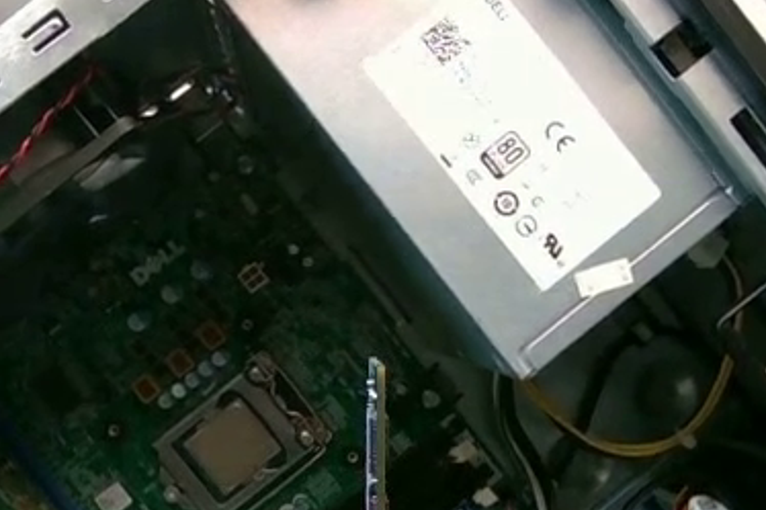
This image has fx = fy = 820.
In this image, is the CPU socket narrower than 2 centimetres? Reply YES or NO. NO
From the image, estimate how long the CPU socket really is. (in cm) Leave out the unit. 6.9
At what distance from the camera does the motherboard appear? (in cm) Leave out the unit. 35.7
